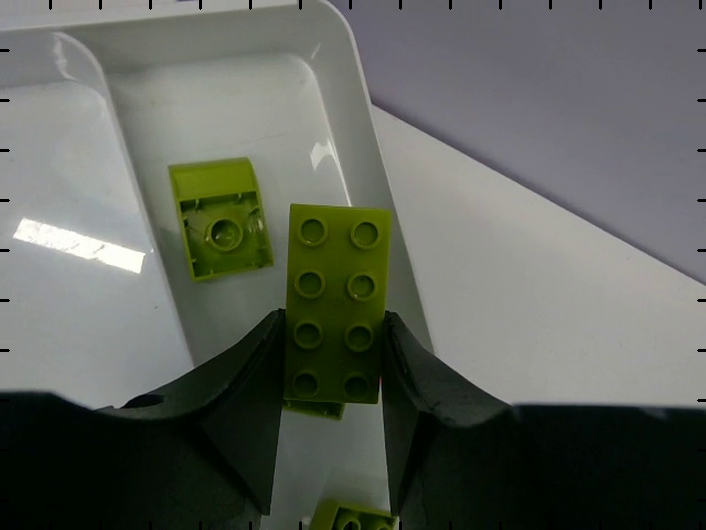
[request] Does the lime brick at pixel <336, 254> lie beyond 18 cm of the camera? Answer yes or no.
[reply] No
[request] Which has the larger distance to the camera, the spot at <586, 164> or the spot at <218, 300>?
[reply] The spot at <586, 164>
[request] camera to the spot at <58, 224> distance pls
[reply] 16.3 cm
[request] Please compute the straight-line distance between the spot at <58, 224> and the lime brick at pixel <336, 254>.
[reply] 11.2 cm
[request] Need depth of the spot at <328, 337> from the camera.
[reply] 13.7 cm
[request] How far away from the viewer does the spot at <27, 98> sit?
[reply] 16.0 cm
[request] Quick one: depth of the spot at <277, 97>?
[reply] 19.3 cm
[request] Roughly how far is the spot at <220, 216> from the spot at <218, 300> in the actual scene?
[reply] 3.7 cm
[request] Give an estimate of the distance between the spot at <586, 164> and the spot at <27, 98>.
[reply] 26.0 cm
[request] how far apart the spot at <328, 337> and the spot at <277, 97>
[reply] 11.6 cm
